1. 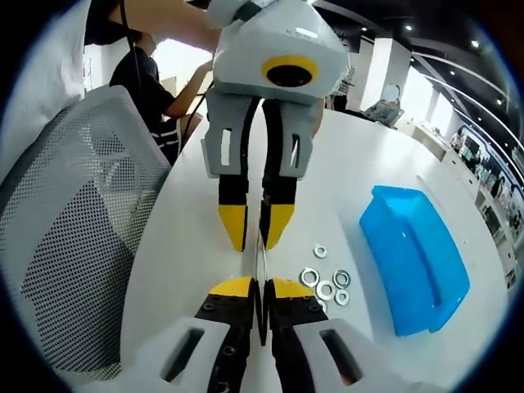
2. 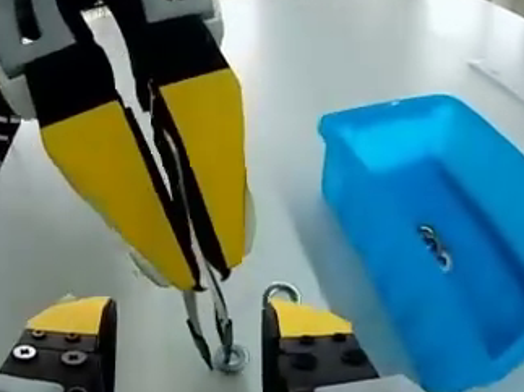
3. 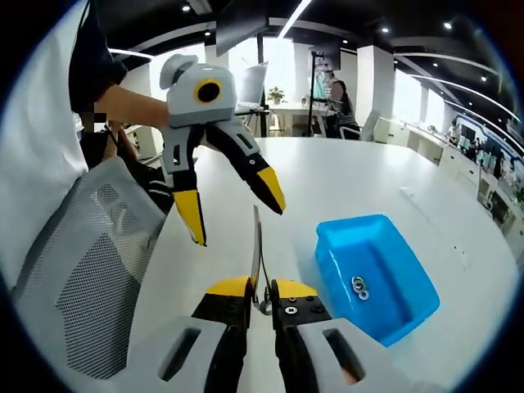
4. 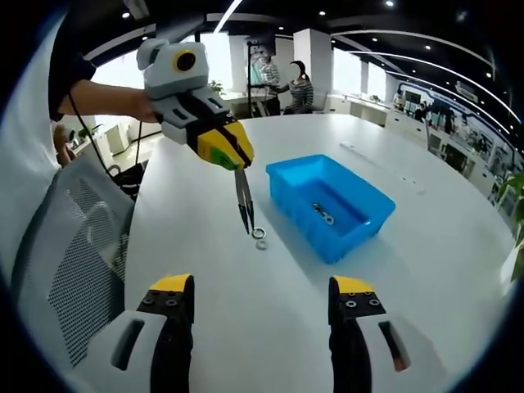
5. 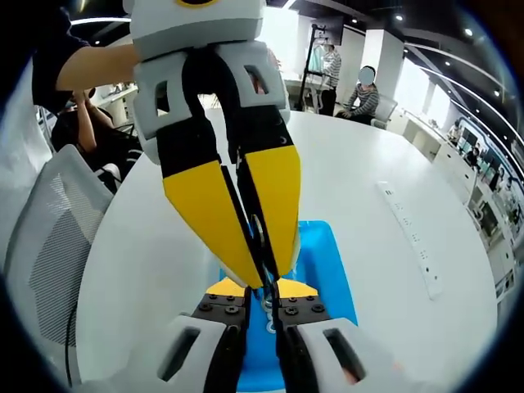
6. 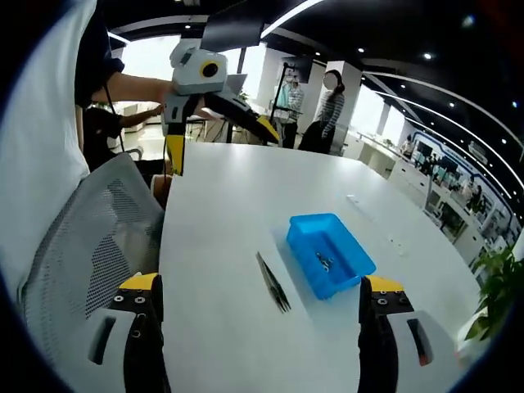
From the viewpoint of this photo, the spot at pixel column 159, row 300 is 8.0 cm away.
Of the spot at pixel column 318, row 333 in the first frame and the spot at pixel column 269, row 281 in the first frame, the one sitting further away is the spot at pixel column 269, row 281 in the first frame.
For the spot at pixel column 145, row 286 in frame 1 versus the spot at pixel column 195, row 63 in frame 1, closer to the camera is the spot at pixel column 145, row 286 in frame 1.
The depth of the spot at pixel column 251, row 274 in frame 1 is 13.8 cm.
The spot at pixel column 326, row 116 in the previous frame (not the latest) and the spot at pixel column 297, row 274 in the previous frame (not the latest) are 68.2 cm apart.
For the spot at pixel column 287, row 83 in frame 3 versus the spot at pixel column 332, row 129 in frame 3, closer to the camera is the spot at pixel column 332, row 129 in frame 3.
